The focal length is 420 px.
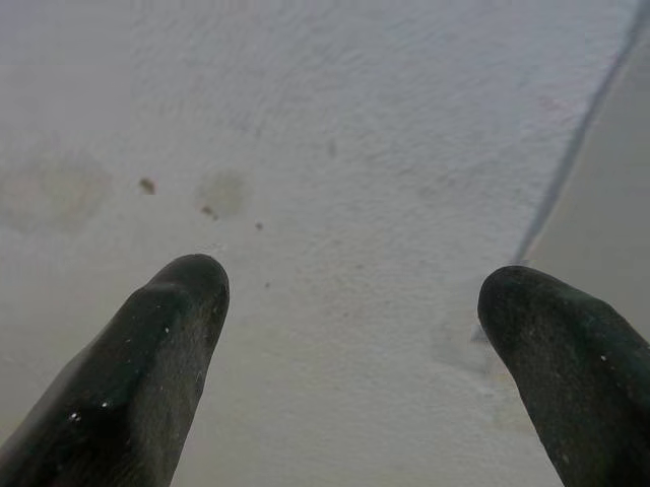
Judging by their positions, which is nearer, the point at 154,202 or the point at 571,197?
the point at 571,197

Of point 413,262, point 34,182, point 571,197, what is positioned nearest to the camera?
point 571,197

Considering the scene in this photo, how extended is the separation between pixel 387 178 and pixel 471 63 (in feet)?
0.18

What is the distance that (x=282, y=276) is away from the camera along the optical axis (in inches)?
8.26

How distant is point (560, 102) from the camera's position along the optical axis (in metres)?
0.16

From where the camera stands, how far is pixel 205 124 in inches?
7.31

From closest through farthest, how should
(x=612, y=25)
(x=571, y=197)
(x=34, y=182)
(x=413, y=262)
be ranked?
(x=612, y=25) < (x=571, y=197) < (x=413, y=262) < (x=34, y=182)

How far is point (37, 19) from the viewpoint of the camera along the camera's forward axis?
180 millimetres

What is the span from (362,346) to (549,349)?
14.8 centimetres

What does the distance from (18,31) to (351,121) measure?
0.15m

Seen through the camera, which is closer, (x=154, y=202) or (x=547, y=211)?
(x=547, y=211)

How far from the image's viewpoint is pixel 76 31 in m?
0.18

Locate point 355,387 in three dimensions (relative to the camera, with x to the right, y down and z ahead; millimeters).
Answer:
(15, 81, 231)

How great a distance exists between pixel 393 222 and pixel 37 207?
18.9cm

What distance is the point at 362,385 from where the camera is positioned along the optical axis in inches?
9.04

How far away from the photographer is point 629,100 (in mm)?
152

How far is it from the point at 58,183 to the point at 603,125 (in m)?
0.25

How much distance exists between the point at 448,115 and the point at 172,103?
120 mm

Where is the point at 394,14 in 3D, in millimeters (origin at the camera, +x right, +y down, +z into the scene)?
(24, -85, 154)

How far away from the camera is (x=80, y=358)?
63 mm

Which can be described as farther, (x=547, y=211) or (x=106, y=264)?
(x=106, y=264)

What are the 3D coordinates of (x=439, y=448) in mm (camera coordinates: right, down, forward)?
(63, 120, 238)

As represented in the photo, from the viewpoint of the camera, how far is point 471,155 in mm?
169
